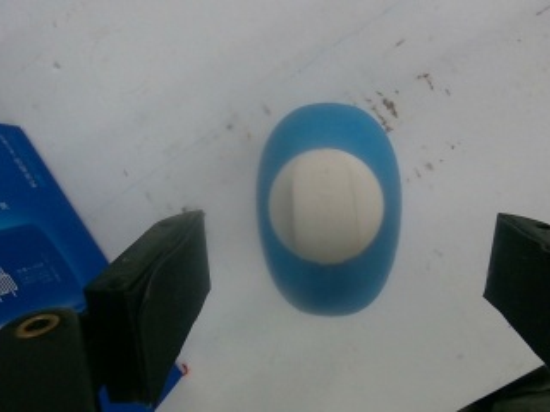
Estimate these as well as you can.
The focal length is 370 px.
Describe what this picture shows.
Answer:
A blue oval object with a white round center lies on a scuffed white surface between dark gripper jaws, with a bright blue printed item at the left edge.
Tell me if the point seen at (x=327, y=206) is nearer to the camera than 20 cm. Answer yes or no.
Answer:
yes
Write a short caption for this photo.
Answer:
A rounded blue object with a white circular middle sits between two dark gripper jaws.
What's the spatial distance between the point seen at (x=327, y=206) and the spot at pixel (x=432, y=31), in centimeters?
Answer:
23.7
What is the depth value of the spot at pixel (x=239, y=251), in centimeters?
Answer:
30.4
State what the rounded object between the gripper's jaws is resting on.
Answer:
It is resting on a white, slightly dirty surface.
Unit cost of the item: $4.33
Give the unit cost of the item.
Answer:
$4.33
